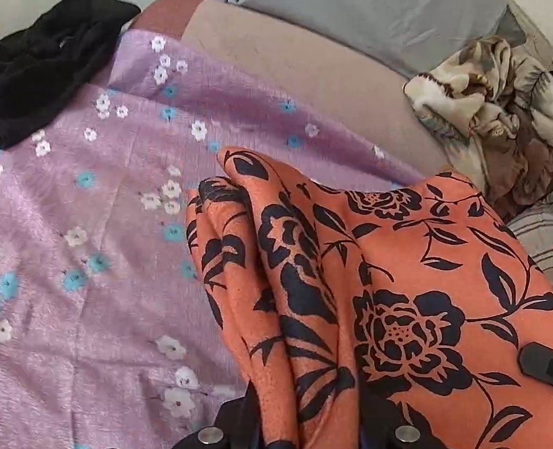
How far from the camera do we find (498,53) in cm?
56.4

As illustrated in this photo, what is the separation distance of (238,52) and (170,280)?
365 millimetres

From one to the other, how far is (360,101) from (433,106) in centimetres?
14.0

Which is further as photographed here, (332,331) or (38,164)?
(38,164)

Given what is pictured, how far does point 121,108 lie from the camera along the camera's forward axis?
1.414 feet

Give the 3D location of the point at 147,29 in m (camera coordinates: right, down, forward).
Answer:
(-0.206, -0.319, 0.431)

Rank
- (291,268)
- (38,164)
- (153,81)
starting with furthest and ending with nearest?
(153,81)
(38,164)
(291,268)

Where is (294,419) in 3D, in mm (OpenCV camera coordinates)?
(4, 49, 73)

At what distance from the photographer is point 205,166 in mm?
425

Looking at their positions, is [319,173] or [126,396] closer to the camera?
[126,396]

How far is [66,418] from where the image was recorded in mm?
160

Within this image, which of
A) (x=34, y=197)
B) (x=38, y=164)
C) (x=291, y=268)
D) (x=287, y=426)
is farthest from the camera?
(x=38, y=164)

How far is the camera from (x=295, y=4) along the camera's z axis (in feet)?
1.704

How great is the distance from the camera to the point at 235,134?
1.567ft

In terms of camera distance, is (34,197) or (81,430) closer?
(81,430)

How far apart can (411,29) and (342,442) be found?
736mm

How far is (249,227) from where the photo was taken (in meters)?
0.105

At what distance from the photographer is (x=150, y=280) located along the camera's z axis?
27.8 cm

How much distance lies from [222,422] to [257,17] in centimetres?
60.0

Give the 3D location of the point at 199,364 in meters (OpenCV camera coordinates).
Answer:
(-0.062, 0.106, 0.236)

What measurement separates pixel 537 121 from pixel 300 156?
540 millimetres

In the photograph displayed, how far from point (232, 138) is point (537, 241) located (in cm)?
67.4

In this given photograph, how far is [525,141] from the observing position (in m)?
0.578
